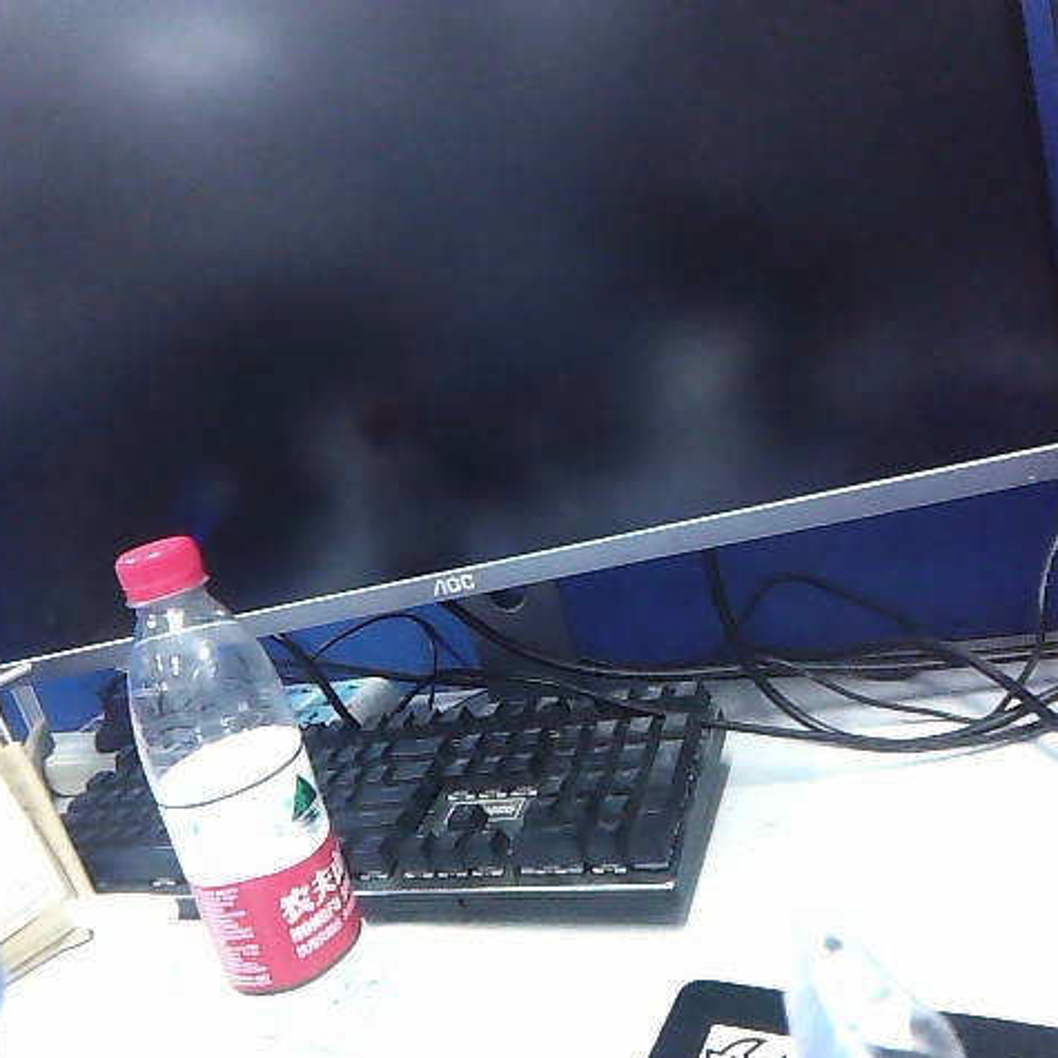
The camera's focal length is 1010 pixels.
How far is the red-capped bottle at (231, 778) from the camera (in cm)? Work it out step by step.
Actual span ≈ 19.1 cm
Endpoints: (152, 544), (301, 983)
Span in the image = √((301 - 152)² + (983 - 544)²) = 464 px
Distance = focal length × actual span / span in the image = 1010 × 19.1 / 464 = 41.6 cm
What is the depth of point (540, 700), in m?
0.58
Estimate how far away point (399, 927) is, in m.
0.50
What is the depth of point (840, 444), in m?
0.48
